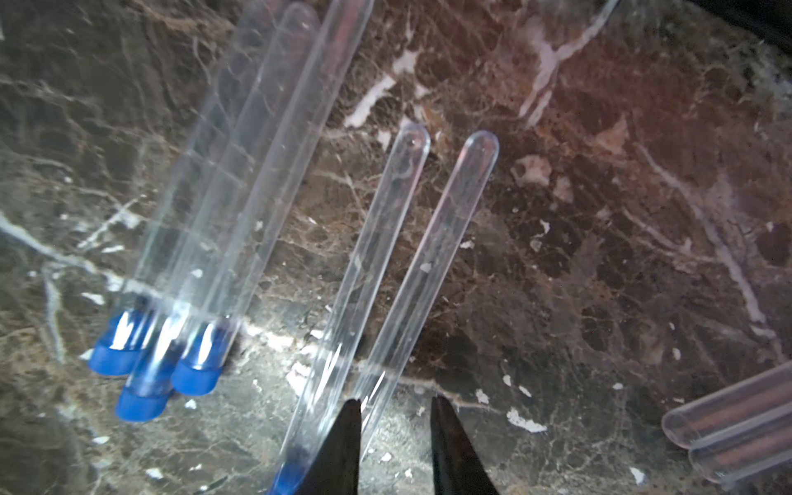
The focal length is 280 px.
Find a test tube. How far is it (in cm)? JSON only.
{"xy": [317, 409], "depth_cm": 12.0}
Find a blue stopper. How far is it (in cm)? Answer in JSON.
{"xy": [136, 409], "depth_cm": 10.5}
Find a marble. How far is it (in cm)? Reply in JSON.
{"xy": [611, 305], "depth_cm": 12.1}
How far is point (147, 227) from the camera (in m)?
0.11
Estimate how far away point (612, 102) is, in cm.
11.5
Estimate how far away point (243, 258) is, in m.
0.12
